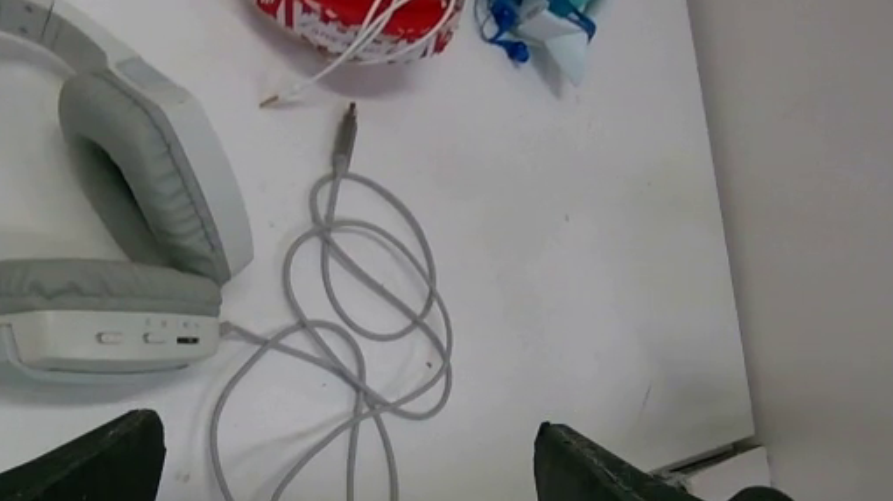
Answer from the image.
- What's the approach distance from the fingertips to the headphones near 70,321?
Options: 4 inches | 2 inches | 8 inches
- 4 inches
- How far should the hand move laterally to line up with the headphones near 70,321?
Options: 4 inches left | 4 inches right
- 4 inches left
